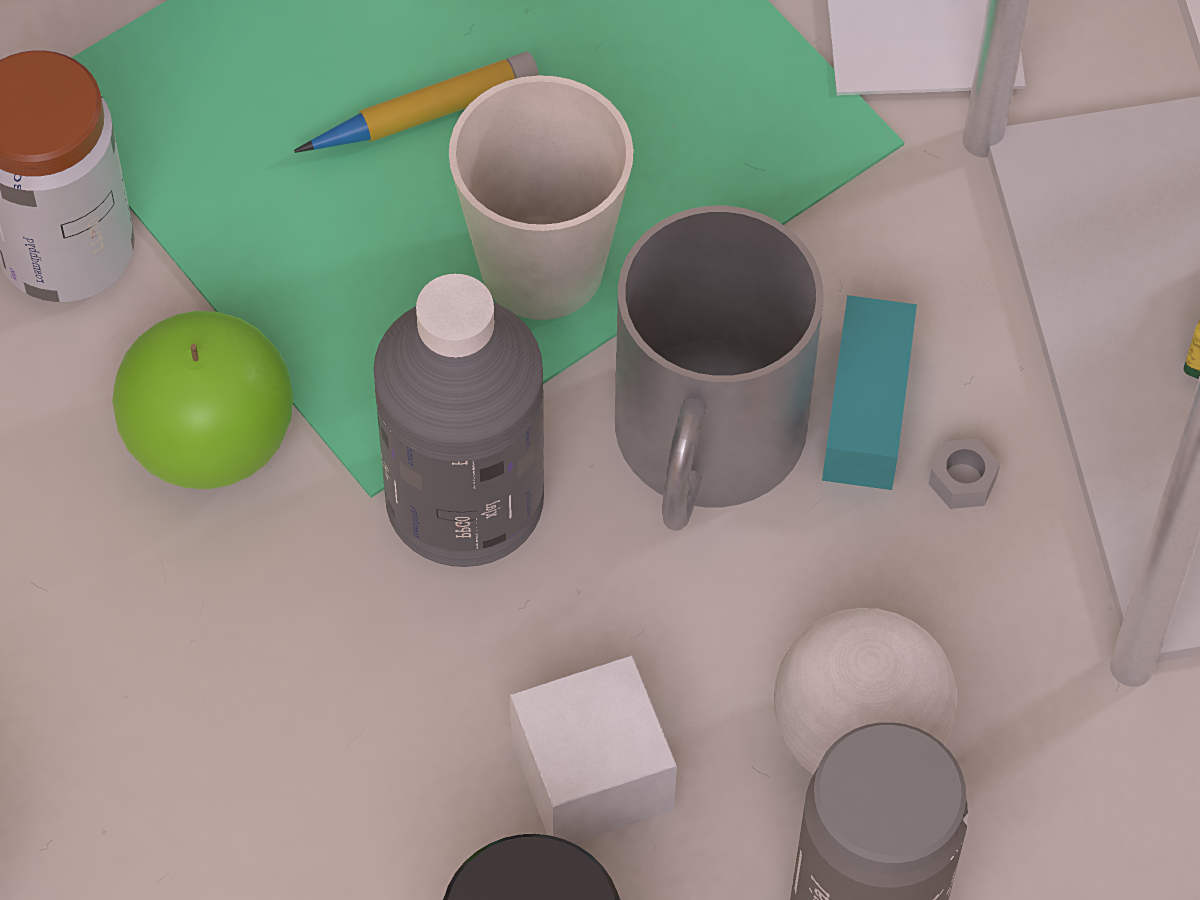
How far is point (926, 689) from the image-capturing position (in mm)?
1428

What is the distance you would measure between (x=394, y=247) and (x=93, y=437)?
0.158m

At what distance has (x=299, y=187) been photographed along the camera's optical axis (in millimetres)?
1611

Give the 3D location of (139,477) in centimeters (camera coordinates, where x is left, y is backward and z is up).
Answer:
(19.6, -154.4, -1.2)

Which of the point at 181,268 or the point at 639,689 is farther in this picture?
the point at 181,268

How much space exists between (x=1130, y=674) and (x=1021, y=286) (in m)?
0.196

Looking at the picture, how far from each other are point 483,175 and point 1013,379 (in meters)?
0.246

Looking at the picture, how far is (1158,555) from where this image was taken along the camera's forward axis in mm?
1400

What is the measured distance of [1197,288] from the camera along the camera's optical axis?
158.3 cm

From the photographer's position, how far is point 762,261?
4.943 feet

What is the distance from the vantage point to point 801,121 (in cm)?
163.0

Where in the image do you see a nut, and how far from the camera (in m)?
[972, 458], 1.544 m

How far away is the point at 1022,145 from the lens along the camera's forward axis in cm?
161.7

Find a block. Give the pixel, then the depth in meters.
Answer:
(593, 751), 1.435 meters

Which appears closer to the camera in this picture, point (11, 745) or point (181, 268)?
point (11, 745)

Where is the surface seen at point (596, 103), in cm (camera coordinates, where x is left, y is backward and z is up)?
(0.1, -152.6, 14.6)

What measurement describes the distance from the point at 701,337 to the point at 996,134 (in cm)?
16.5

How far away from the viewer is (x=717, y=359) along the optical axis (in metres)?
1.569
